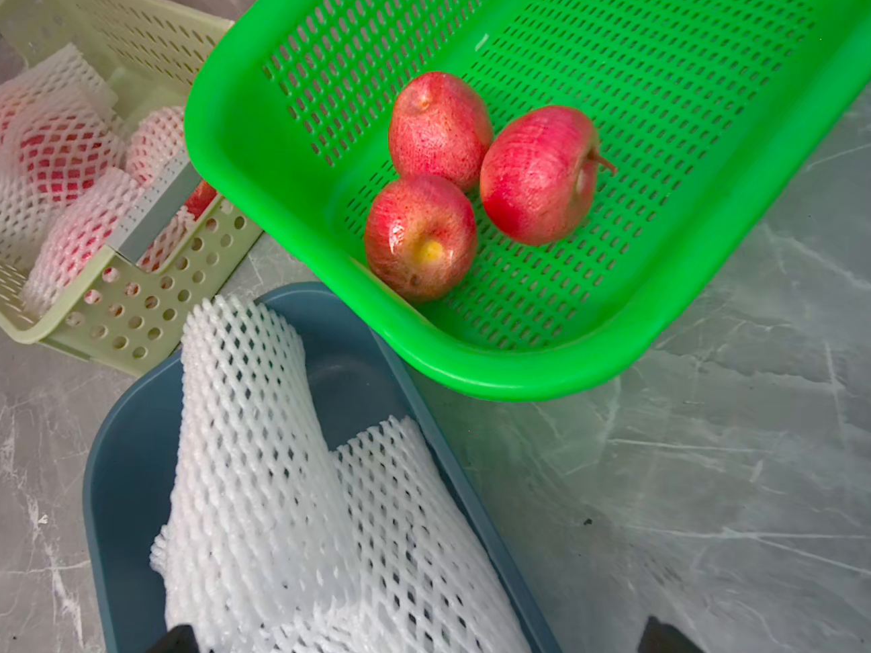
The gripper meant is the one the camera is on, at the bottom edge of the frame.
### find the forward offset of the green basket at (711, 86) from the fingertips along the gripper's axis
Close to 26 cm.

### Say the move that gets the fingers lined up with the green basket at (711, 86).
Shift it 17 cm right and 12 cm up.

